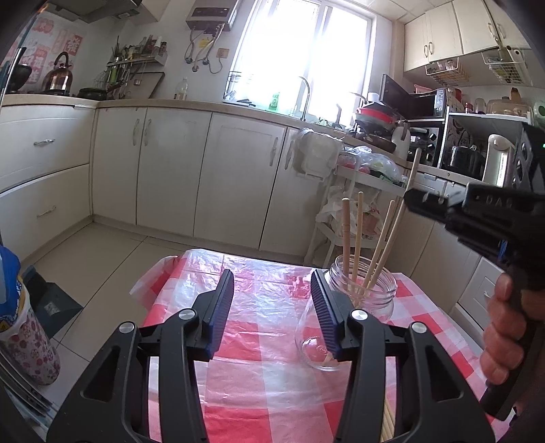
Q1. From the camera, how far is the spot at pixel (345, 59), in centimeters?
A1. approx. 132.1 centimetres

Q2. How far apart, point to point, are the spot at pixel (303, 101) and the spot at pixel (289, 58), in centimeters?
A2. approx. 41.3 centimetres

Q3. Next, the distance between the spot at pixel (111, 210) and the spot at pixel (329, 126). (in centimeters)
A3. approx. 137.6 centimetres

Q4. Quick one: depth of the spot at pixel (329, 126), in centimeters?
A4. approx. 103.4 centimetres

